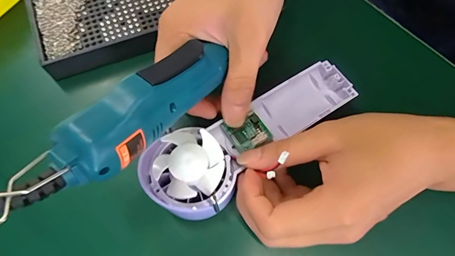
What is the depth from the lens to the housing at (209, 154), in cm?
23.4
